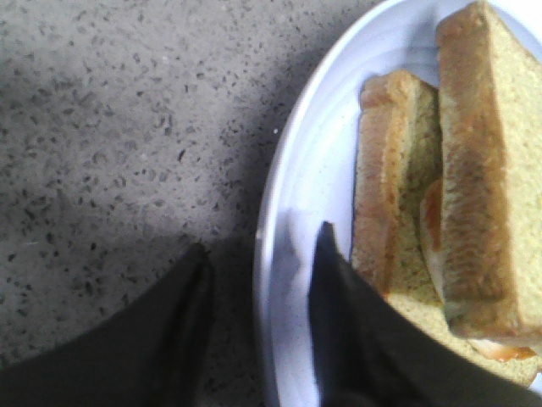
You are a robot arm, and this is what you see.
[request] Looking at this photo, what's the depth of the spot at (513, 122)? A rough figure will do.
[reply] 0.13 metres
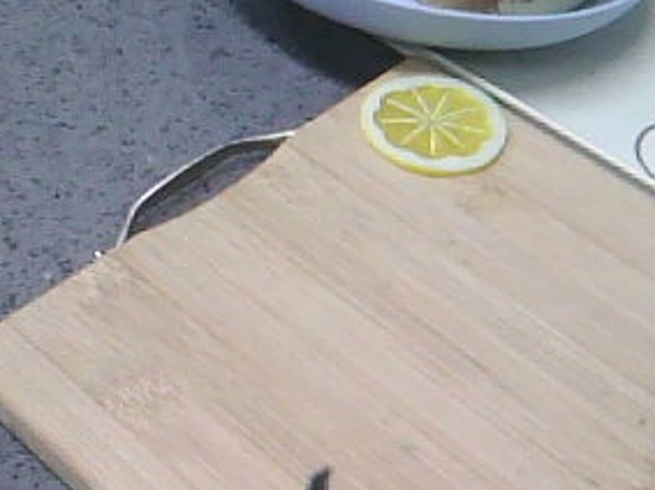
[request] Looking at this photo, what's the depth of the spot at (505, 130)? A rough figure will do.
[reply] 0.46 metres
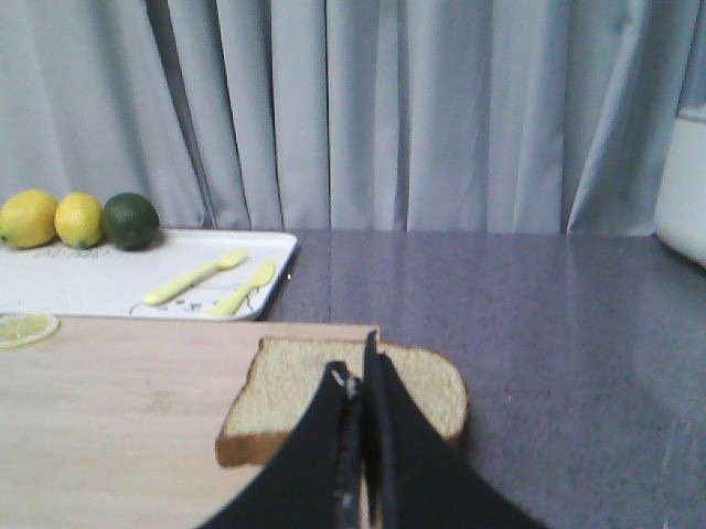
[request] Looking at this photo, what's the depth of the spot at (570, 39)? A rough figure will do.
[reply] 0.68 metres
